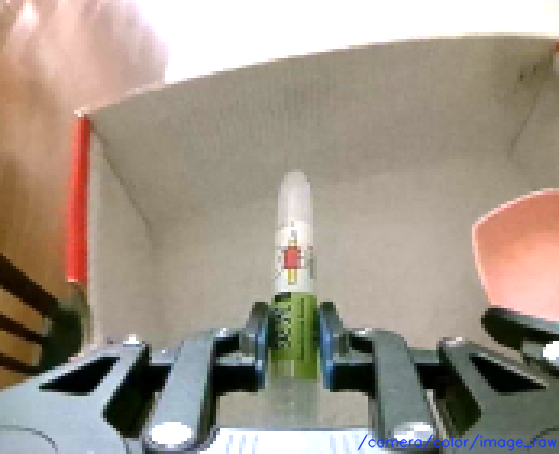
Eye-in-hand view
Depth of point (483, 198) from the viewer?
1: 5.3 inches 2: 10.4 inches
2
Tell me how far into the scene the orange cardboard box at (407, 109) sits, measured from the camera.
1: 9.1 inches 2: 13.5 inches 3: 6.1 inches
1
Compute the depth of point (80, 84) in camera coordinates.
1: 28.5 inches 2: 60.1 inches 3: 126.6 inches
2
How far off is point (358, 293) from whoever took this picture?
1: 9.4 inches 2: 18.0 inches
1
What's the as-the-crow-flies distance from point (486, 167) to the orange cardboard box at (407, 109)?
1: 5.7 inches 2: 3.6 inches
2
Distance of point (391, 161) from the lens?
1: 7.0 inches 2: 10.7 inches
2
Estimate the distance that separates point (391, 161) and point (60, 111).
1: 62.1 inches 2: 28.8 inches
1
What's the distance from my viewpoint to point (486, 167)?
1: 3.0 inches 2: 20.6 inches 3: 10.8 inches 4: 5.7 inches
3
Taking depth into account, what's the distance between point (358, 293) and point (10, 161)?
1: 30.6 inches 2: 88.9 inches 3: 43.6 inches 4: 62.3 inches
4
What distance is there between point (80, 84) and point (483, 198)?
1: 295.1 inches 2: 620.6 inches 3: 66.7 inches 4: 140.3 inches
3
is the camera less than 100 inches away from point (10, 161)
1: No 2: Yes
2
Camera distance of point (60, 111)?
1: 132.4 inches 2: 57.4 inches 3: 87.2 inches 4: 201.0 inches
2
